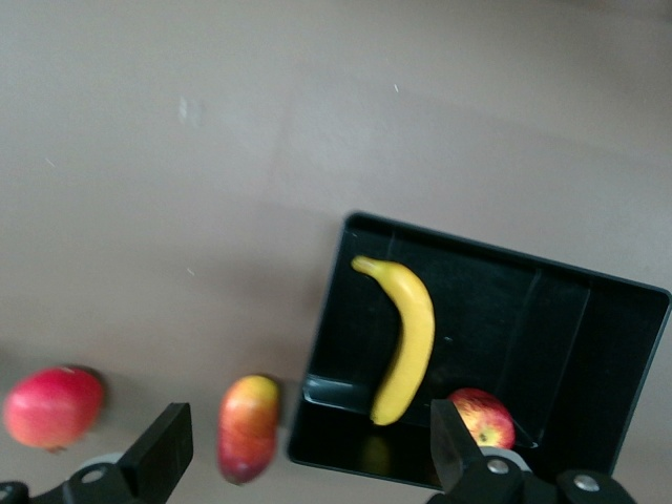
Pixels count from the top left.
pixel (x=218, y=321) depth estimate: 46 cm.
pixel (x=354, y=406) depth from viewpoint: 48 cm.
3D dist pixel (x=361, y=309) to pixel (x=633, y=77): 39 cm.
pixel (x=245, y=38) camera range: 42 cm.
